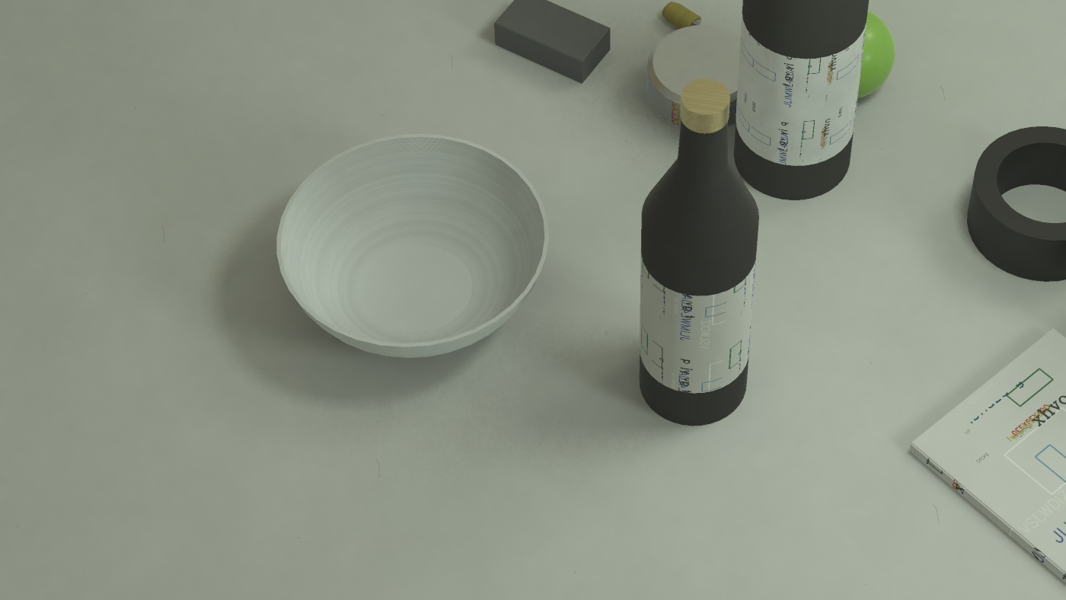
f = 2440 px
[request] Along the viewing direction, how far away is the bottle at pixel (697, 271)? Answer in a sentence.
[reply] It's 5.1 ft away.
[request] The plug at pixel (681, 16) nearer to the lens than pixel (643, 231)? (yes/no)
[reply] no
[request] What's the 3D distance the block at pixel (553, 37) to the plug at pixel (681, 16)? Tell me briefly.
[reply] Looks like 0.3 ft.
[request] distance camera the bowl at pixel (413, 244)
Answer in a sentence.
[reply] It's about 5.9 ft away.
[request] I need to know if the block at pixel (553, 37) is closer than 15 ft to the camera. (yes/no)
[reply] yes
